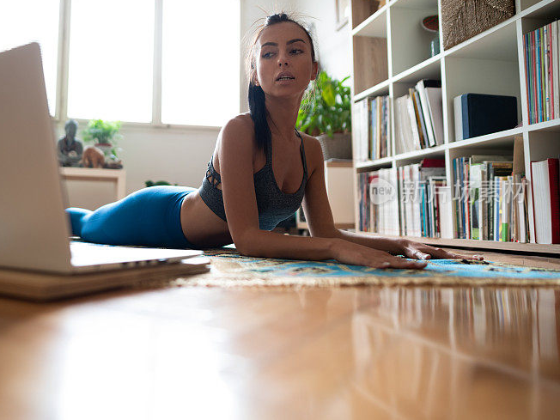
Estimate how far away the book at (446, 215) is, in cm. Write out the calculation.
Edges: (444, 186), (448, 238)
True size ≈ 24.5 cm
Size in pixels = √((448 − 444)² + (238 − 186)²) = 52 px
Focal length ≈ 450 px
Distance = focal length × true size / size in pixels = 450 × 24.5 / 52 = 212.0 cm
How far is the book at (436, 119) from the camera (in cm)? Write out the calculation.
Edges: (433, 87), (437, 145)
True size ≈ 28.7 cm
Size in pixels = √((437 − 433)² + (145 − 87)²) = 58 px
Distance = focal length × true size / size in pixels = 450 × 28.7 / 58 = 222.7 cm
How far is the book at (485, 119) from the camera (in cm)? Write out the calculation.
Edges: (453, 117), (518, 117)
True size ≈ 28.5 cm
Size in pixels = 518 − 453 = 65 px
Distance = focal length × true size / size in pixels = 450 × 28.5 / 65 = 197.3 cm
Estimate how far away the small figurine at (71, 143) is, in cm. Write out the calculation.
Edges: (70, 119), (70, 166)
True size ≈ 37.3 cm
Size in pixels = 166 − 119 = 47 px
Distance = focal length × true size / size in pixels = 450 × 37.3 / 47 = 357.1 cm
